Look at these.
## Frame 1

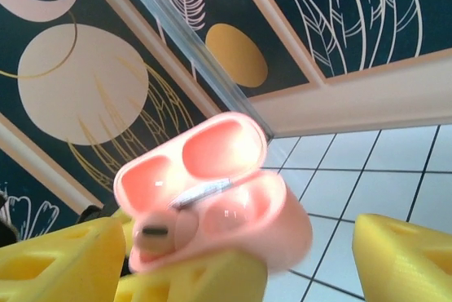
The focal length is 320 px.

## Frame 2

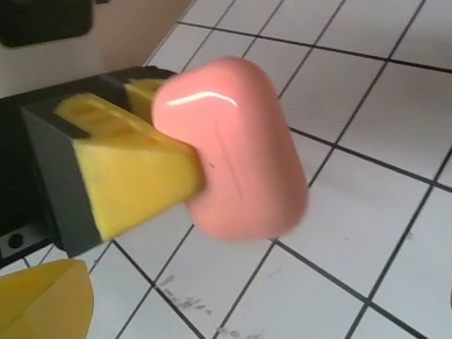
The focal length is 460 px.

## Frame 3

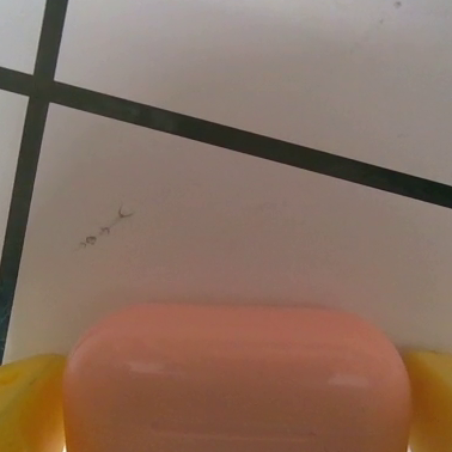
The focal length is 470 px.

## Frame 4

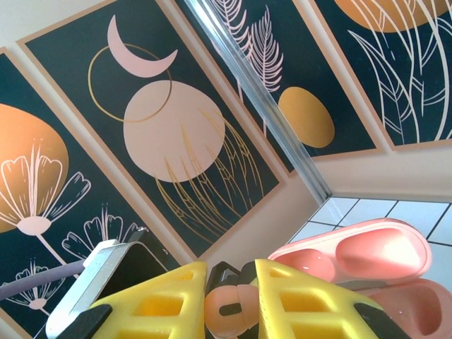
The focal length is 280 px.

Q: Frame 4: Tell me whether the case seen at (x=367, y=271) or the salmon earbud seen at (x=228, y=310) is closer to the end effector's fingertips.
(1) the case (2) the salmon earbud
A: (2)
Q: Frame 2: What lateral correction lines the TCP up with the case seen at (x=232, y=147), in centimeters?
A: 1.1 cm to the left
